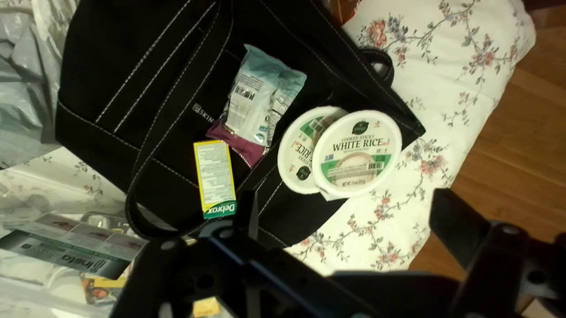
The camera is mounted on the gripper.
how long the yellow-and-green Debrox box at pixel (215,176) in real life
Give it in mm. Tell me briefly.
104 mm or so.

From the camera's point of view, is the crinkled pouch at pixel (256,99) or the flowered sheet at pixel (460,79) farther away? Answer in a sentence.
That's the flowered sheet.

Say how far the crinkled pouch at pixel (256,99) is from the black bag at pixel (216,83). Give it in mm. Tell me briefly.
Around 89 mm, point to point.

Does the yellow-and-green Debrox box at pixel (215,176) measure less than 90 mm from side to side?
Yes

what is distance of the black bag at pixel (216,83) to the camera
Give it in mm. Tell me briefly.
Roughly 454 mm.

